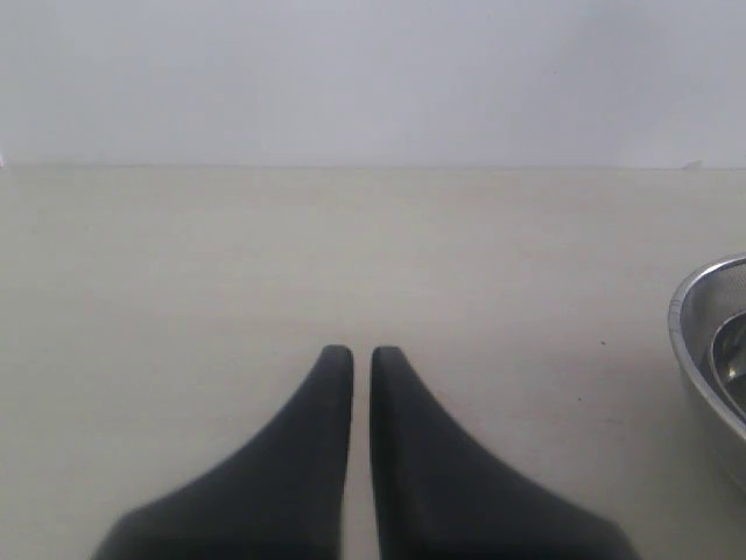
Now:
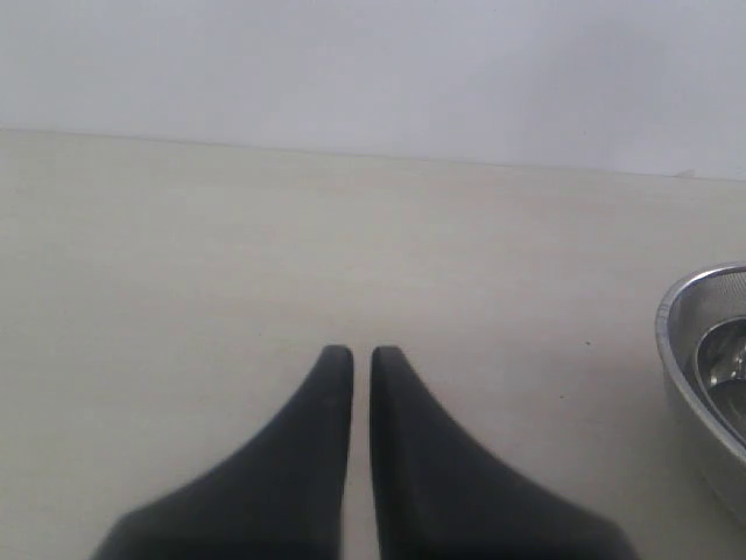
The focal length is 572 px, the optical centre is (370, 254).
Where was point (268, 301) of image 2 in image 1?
[272, 312]
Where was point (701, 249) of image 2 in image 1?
[712, 241]
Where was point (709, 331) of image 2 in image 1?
[723, 324]
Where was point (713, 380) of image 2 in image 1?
[732, 374]
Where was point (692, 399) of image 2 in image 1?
[709, 394]
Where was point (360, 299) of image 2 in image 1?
[365, 306]
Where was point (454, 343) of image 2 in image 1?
[462, 347]
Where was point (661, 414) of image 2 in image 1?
[678, 412]
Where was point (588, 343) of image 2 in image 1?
[599, 342]
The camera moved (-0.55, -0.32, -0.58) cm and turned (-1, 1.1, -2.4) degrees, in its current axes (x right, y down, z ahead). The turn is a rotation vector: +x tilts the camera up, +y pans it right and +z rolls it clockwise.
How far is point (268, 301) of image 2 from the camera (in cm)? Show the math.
Same point in image 1: (272, 312)
Lens distortion: small
With the camera's turn undone = (272, 312) rotated by (1, -1.1, 2.4) degrees = (259, 298)
Disparity in x = 259 - 268 = -9 px, too small to triangulate
Estimated depth ≈ 43.8 cm
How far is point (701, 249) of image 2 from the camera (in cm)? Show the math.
Same point in image 1: (712, 241)
Lens distortion: small
With the camera's turn undone = (712, 241) rotated by (1, -1.1, 2.4) degrees = (698, 245)
Disparity in y = 245 - 249 = -4 px, too small to triangulate
Estimated depth ≈ 54.0 cm
